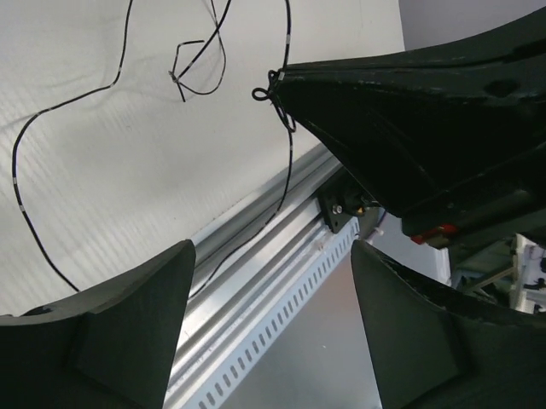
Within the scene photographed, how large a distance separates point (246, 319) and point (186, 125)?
0.666 ft

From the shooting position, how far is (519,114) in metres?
0.109

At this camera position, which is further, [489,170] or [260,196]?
[260,196]

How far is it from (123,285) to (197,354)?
0.796 ft

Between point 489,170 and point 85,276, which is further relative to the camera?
point 85,276

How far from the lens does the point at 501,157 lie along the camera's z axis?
12.0 cm

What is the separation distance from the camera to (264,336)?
0.372 metres

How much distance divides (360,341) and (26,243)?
49.3 cm

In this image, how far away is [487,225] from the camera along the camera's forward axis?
13.0cm

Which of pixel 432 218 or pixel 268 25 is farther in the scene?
pixel 268 25

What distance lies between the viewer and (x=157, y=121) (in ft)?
0.872

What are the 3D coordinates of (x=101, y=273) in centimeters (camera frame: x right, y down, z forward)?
(-11.7, 4.5, 24.6)

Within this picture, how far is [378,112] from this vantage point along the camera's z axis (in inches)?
4.97

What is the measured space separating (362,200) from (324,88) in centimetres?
37.0

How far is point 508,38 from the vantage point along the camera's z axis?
4.80 inches

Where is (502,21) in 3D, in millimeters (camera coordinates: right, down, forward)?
(393, -311, 525)

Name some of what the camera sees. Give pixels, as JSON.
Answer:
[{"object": "thin black strand", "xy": [264, 92]}]

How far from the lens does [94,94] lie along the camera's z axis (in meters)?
0.231
